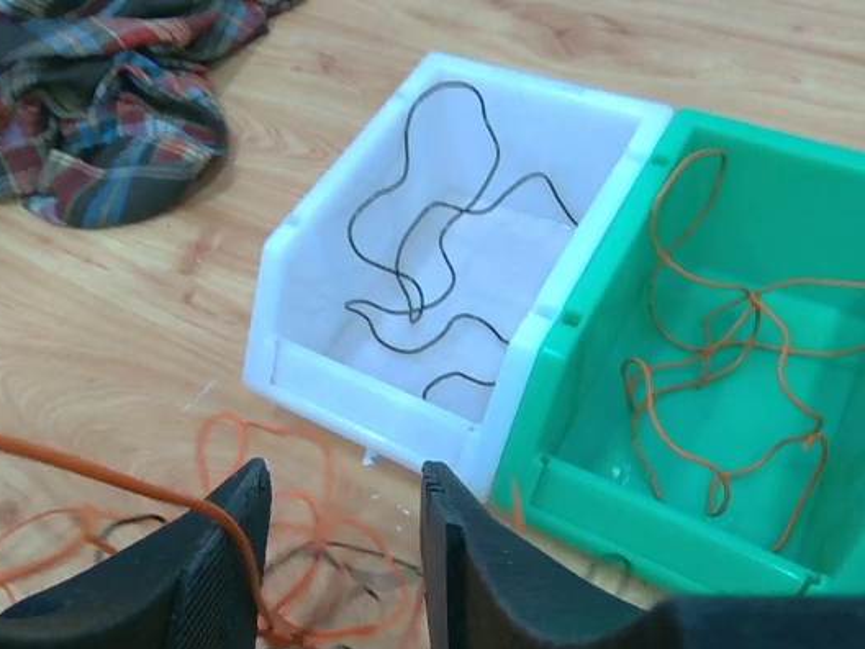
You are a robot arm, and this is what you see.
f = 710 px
> how long the white plastic bin at pixel (577, 131) in real life
~184 millimeters
> Could you estimate how far the white plastic bin at pixel (577, 131) is from the camera?
~317 millimeters
